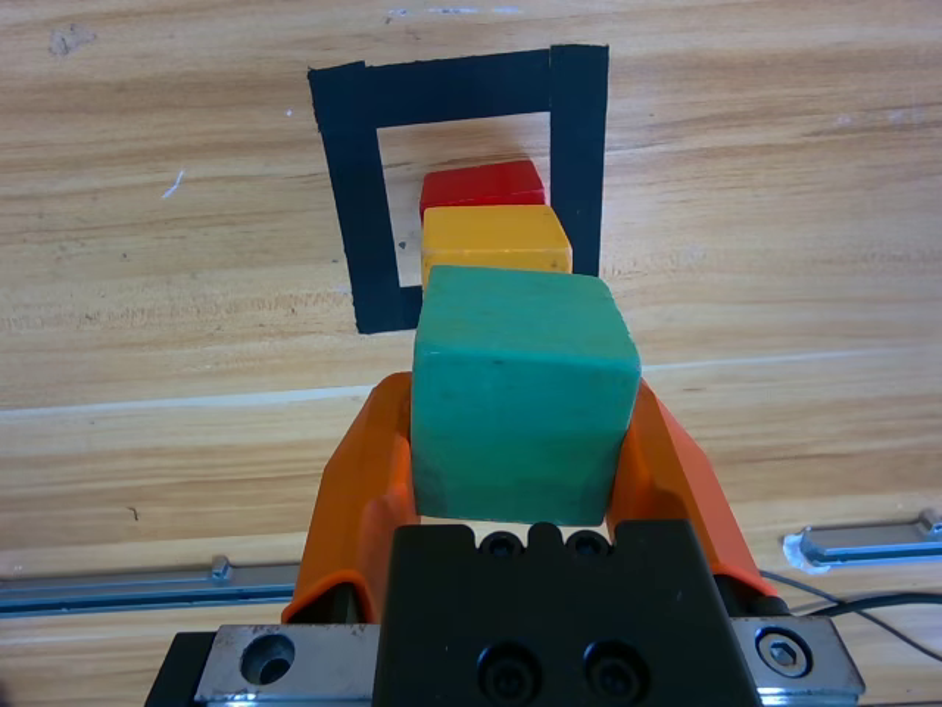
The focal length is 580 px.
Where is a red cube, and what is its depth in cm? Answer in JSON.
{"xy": [482, 186], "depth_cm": 19.1}
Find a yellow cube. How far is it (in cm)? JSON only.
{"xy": [493, 243], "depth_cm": 14.8}
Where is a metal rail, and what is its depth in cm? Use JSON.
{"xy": [869, 547], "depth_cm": 30.7}
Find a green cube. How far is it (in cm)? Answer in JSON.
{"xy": [521, 391], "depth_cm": 10.3}
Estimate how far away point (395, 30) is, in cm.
19.0
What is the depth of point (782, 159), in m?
0.21
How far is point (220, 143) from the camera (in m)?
0.21
